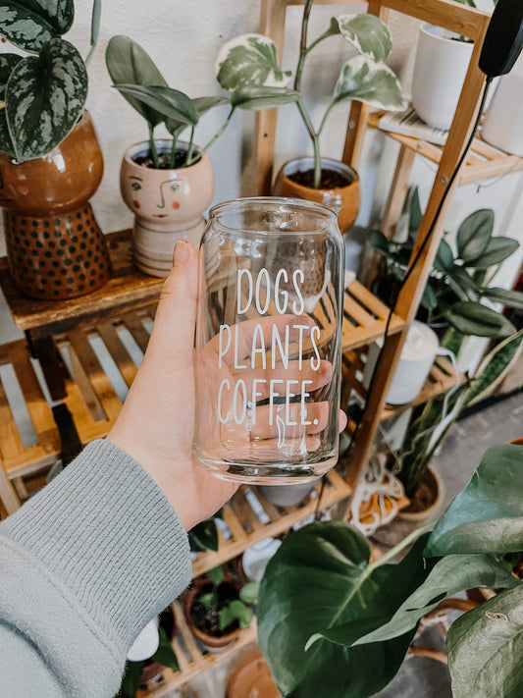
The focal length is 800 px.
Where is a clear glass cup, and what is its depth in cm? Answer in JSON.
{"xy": [270, 341], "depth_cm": 35.6}
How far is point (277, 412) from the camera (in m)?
0.362
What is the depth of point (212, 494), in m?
0.457
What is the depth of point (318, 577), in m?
0.517
